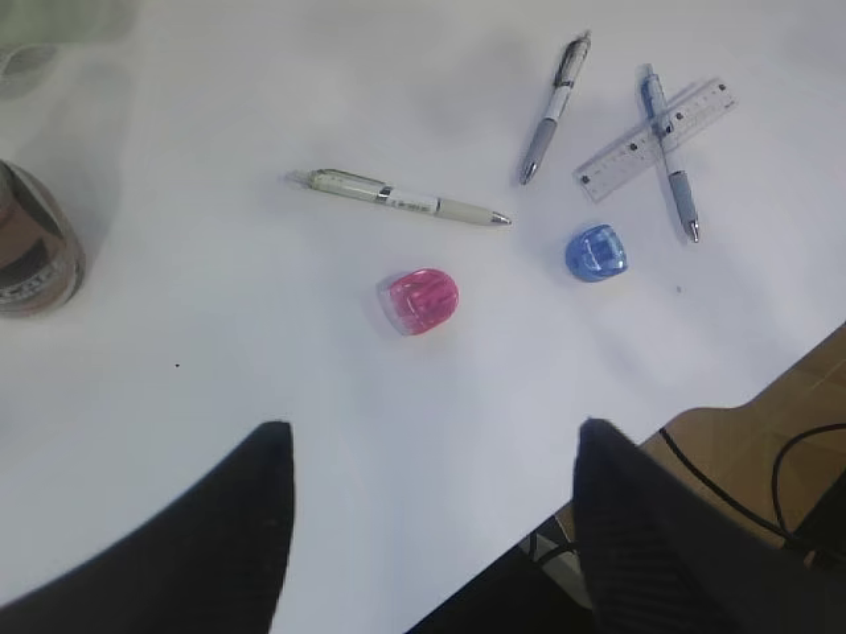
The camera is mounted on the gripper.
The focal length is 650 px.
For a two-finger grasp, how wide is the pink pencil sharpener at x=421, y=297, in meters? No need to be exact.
0.05m.

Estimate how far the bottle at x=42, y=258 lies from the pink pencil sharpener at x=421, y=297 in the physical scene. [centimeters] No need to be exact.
20cm.

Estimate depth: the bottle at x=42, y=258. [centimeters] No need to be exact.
29cm.

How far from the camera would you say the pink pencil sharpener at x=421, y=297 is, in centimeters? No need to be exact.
40cm.

